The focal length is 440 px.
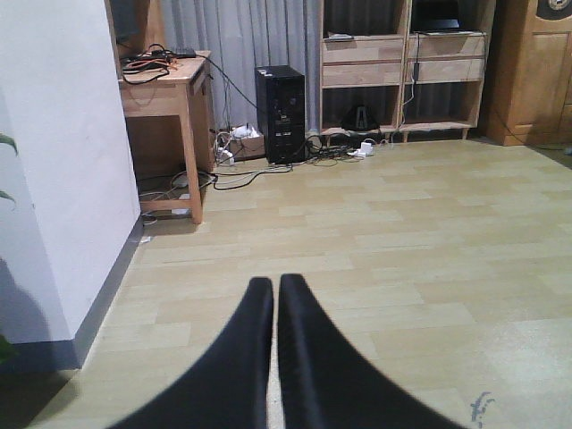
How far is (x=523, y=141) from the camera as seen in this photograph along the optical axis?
10.488ft

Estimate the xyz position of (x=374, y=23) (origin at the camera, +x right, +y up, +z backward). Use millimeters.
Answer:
(740, 1298, -3322)

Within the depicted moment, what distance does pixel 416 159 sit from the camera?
3.01m

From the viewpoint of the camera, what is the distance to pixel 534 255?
1.85m

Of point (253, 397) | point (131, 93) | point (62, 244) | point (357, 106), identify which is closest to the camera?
point (253, 397)

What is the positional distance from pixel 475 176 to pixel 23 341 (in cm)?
244.7

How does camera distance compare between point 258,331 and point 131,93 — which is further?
point 131,93

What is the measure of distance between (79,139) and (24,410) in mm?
790

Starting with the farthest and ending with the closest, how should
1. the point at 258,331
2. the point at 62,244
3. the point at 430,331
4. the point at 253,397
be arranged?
the point at 430,331
the point at 62,244
the point at 258,331
the point at 253,397

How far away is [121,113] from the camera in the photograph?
1.92 meters

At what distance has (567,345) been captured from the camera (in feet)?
4.48

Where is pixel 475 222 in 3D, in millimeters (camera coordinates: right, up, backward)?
(964, -125, -2136)

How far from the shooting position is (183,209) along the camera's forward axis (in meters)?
2.38

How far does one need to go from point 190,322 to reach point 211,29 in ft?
8.05

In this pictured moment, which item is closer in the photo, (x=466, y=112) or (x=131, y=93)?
(x=131, y=93)

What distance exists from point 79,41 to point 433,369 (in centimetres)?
151.9

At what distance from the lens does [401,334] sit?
143.7 cm

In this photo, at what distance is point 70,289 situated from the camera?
131.0 cm

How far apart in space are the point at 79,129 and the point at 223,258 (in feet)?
2.60

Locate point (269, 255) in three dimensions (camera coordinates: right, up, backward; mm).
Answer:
(-24, -254, -1923)

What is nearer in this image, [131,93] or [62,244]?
[62,244]

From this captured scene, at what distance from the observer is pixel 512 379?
49.33 inches

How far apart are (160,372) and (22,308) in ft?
1.38
